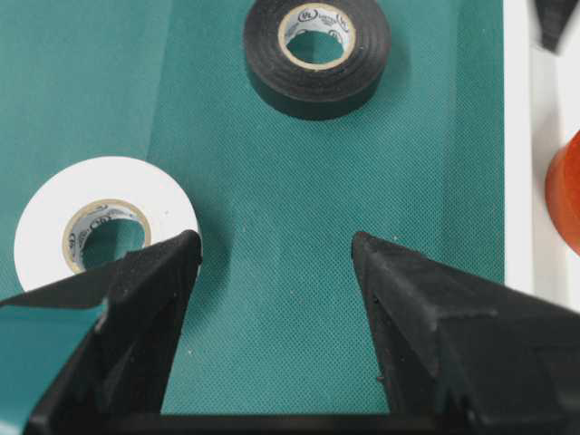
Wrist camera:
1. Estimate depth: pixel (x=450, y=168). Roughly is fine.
About 278 mm
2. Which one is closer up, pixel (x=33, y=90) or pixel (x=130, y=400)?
Pixel (x=130, y=400)
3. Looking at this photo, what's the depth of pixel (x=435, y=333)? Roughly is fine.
About 97 mm
